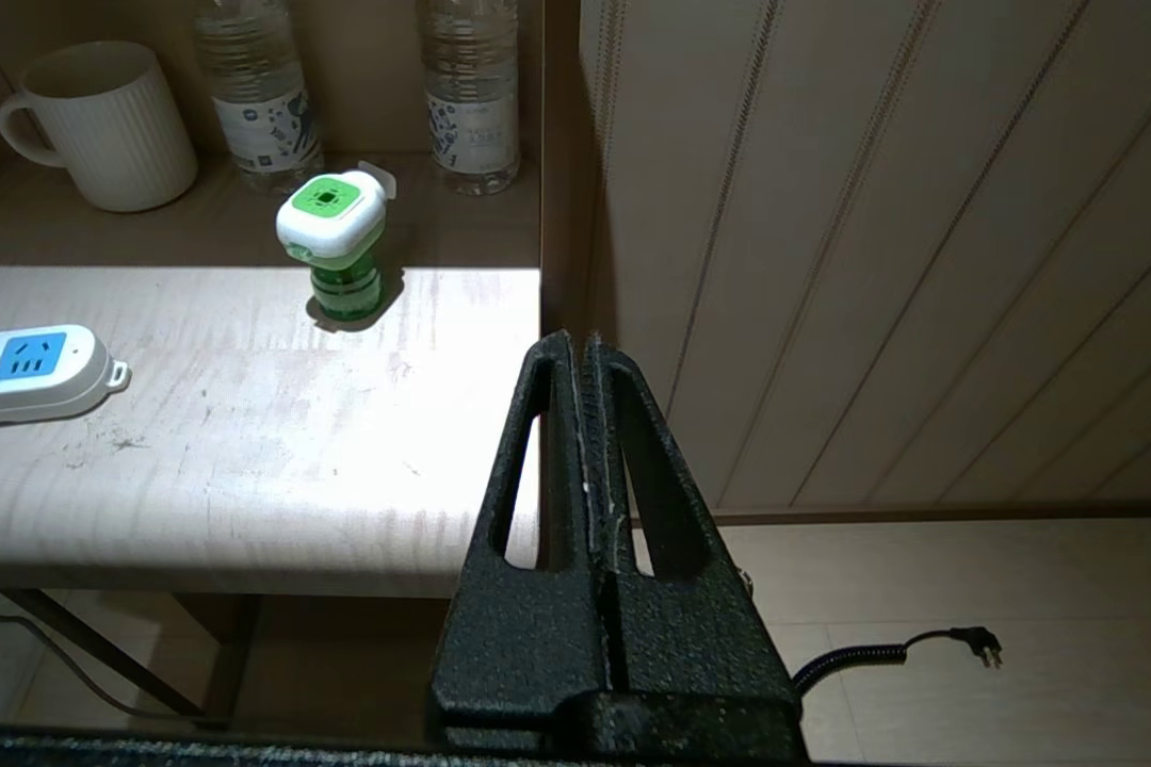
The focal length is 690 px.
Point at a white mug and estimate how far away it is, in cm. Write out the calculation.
Location: (108, 120)
Edges: (60, 50), (124, 211)
Apparent size = √((124 - 60)² + (211 - 50)²) = 173 px
True size ≈ 11.7 cm
Distance from the camera = focal length · true size / apparent size = 690 · 11.7 / 173 = 46.7 cm
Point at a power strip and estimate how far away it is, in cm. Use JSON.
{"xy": [36, 374], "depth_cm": 39.3}
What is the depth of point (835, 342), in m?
0.732
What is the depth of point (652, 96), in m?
0.516
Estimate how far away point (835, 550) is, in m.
1.153
